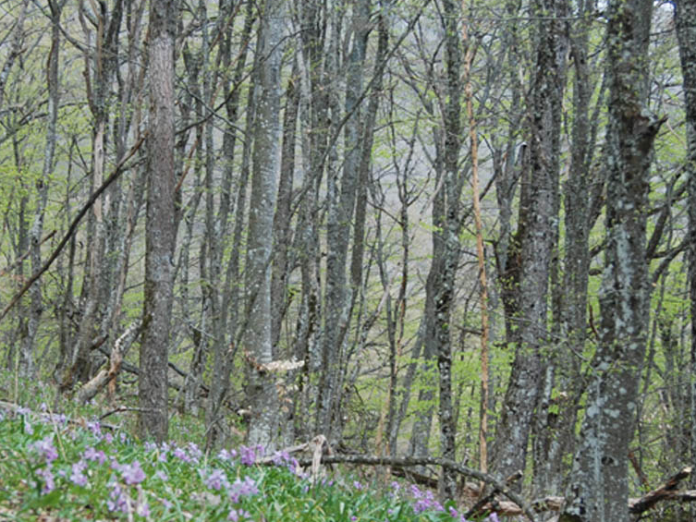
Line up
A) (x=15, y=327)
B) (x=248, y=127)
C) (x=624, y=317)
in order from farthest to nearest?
(x=15, y=327)
(x=248, y=127)
(x=624, y=317)

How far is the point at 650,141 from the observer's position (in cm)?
558

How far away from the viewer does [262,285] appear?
7109 mm

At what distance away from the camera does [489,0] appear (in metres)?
12.7

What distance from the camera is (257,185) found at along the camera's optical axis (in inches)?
292

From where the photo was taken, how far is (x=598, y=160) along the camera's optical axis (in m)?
12.8

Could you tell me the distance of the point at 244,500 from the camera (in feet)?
10.1

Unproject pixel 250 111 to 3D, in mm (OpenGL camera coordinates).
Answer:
(-1624, 2481, -10952)

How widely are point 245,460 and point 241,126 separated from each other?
1521 centimetres

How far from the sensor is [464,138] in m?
7.18

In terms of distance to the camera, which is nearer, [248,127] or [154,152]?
[154,152]

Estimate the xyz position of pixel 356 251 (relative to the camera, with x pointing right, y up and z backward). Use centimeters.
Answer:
(14, 18, -1304)

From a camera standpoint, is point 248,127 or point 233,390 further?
point 233,390

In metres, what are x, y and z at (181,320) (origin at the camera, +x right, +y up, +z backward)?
(-3.72, -1.32, -14.56)

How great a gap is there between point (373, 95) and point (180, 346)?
13182 millimetres

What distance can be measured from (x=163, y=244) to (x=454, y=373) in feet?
22.6

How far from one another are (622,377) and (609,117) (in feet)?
7.07

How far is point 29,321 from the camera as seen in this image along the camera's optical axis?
41.0 ft

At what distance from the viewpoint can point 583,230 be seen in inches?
422

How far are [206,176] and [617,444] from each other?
9492 mm

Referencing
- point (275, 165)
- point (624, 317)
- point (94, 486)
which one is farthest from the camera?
point (275, 165)

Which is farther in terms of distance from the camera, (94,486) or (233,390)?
(233,390)

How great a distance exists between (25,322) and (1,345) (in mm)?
5095
